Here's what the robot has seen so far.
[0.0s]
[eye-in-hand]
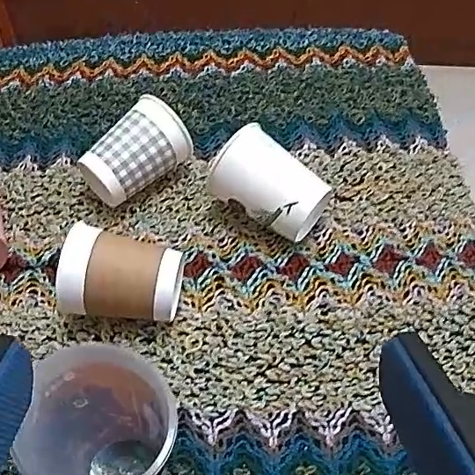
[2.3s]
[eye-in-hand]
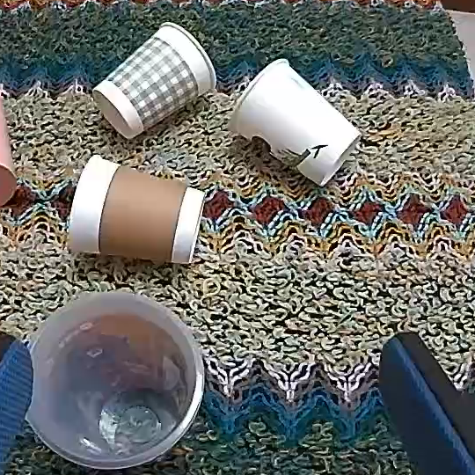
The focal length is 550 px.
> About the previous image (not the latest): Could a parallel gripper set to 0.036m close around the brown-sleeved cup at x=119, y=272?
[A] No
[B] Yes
A
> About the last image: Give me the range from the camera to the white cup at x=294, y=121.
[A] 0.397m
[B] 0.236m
A
